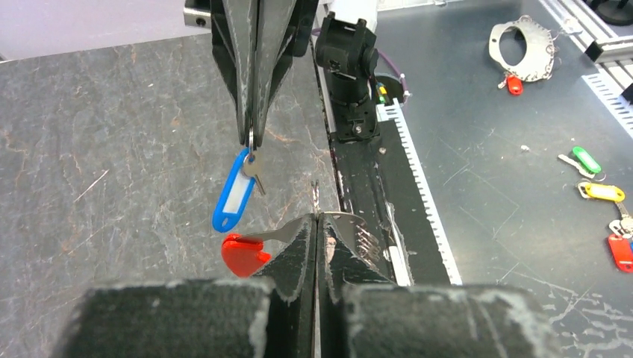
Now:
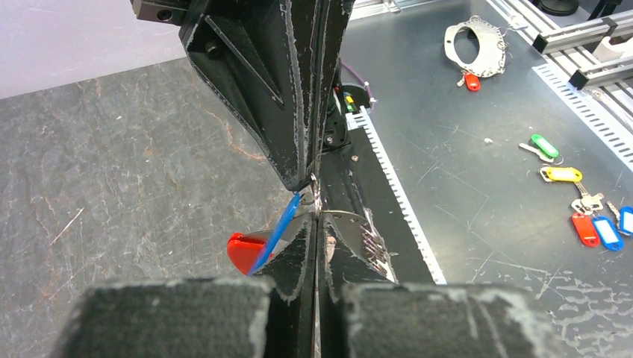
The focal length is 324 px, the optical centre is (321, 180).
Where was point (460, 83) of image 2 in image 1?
[501, 85]
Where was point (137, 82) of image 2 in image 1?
[172, 52]
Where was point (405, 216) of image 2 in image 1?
[428, 216]
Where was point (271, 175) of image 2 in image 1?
[294, 158]
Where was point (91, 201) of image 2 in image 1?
[116, 164]
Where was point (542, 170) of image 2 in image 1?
[580, 185]
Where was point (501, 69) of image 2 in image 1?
[548, 75]
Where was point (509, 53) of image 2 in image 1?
[558, 58]
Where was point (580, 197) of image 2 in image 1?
[620, 218]
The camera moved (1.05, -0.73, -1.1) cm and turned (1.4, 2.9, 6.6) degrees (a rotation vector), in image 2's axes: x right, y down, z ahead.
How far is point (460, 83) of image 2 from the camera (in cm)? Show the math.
Match in image 1: (501, 85)
Lens distortion: small
Without the rotation = (501, 85) rotated by (-1.4, -2.9, -6.6) degrees = (468, 77)
Shift in x = 468 − 460 = 8 px, too small to triangulate
Depth by eye ≈ 60.4 cm
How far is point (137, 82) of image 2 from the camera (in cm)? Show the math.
Match in image 1: (172, 52)
Lens distortion: small
Without the rotation = (172, 52) rotated by (-1.4, -2.9, -6.6) degrees = (139, 77)
Shift in y = 77 − 82 = -5 px, too small to triangulate
Depth by eye ≈ 68.5 cm
